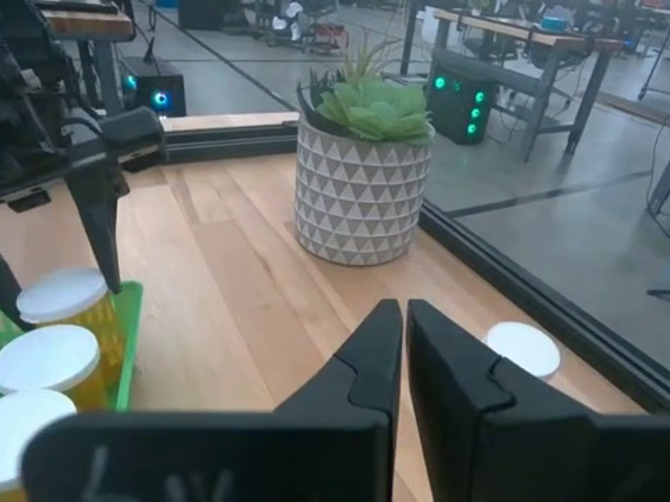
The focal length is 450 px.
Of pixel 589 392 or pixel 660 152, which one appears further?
pixel 660 152

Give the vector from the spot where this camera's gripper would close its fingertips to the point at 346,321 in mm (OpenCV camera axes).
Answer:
(-6, 41, 271)

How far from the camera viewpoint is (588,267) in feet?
7.36

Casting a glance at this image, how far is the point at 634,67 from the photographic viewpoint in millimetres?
3582

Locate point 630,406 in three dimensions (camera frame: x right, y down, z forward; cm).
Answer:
(22.1, 11.6, 32.3)

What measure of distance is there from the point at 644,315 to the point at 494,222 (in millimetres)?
899

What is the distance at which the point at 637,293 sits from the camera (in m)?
2.08

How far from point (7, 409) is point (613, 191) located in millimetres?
3615

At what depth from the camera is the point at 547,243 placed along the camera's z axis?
241.4 centimetres

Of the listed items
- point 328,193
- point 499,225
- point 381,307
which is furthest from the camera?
point 499,225

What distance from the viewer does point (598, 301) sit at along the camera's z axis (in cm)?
200.6

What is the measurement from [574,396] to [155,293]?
34.4 cm

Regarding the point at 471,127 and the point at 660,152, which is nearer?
the point at 471,127

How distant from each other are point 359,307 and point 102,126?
235mm

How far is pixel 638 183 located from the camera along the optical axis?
3.26 metres

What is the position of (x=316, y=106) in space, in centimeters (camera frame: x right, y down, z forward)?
(-1.6, -12.9, 40.6)

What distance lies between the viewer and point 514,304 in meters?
0.42

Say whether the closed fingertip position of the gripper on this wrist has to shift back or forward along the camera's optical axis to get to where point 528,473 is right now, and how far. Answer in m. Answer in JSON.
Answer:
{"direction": "back", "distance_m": 0.063}

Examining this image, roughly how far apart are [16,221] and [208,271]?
0.21m

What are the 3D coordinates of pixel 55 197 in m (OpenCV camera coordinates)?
(-0.306, -0.059, 0.512)

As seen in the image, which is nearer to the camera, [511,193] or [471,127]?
[511,193]

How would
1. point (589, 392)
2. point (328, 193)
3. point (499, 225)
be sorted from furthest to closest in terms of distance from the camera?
point (499, 225), point (328, 193), point (589, 392)

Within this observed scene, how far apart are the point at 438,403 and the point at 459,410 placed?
0.038 ft

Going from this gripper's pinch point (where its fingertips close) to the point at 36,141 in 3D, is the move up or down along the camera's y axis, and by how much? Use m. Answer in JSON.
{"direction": "up", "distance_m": 0.082}

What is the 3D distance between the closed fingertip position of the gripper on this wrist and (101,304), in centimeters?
22.8

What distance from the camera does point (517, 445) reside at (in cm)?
4.8

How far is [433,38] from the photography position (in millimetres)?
3633
